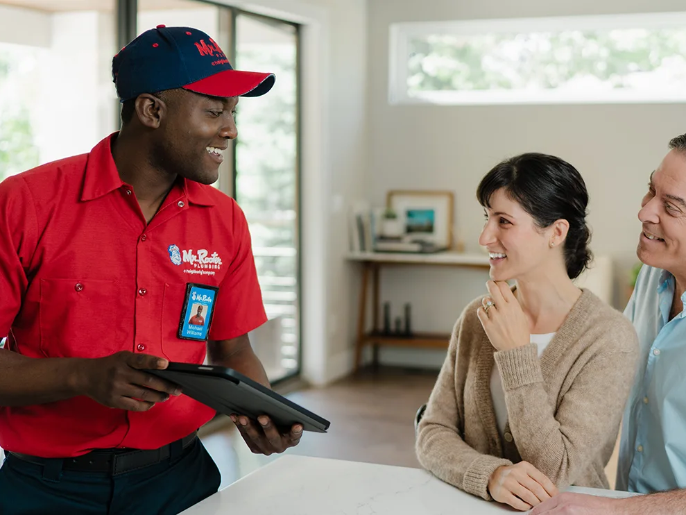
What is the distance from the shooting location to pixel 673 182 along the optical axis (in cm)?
173

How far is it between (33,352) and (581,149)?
16.6ft

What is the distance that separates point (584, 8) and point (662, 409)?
16.2 ft

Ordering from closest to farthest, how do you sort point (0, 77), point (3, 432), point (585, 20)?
point (3, 432) < point (0, 77) < point (585, 20)

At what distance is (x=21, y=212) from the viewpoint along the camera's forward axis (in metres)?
1.71

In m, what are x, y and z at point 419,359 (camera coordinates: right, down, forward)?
(0.59, 0.78, 6.73)

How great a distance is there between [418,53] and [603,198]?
1787 millimetres

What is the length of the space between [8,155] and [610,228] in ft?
13.5

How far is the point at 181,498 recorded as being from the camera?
6.20 feet

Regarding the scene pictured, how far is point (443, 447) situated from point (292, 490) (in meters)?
0.35

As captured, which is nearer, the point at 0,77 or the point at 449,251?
the point at 0,77

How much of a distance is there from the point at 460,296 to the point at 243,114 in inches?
90.1

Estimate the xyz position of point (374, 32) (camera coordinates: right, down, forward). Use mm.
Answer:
(244, -1715, 6660)

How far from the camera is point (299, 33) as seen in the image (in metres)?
5.94

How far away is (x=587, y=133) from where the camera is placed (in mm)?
6149

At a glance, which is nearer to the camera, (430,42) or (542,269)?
(542,269)

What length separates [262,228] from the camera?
18.4 feet

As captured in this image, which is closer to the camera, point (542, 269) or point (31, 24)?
point (542, 269)

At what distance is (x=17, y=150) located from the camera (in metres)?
3.64

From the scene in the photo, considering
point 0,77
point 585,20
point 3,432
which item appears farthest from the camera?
point 585,20

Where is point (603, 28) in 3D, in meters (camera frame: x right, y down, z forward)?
(1.85, -1.63, 6.13)

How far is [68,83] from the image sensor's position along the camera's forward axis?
3925 millimetres

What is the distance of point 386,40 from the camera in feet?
21.7
